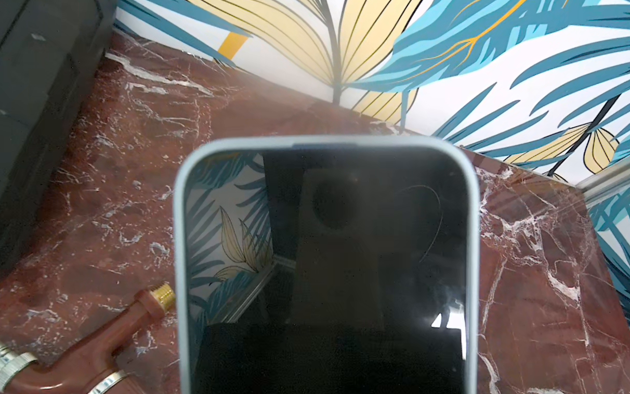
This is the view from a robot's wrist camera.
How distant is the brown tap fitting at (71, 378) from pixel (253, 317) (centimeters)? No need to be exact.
Around 21 centimeters.
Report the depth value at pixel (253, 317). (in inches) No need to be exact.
It's about 4 inches away.
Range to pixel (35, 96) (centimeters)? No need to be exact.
25 centimeters or so.
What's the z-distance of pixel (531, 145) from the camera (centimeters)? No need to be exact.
It's about 58 centimeters away.
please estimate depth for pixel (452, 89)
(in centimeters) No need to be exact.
Roughly 49 centimeters from the viewpoint.
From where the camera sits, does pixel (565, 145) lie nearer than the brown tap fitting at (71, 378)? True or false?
false
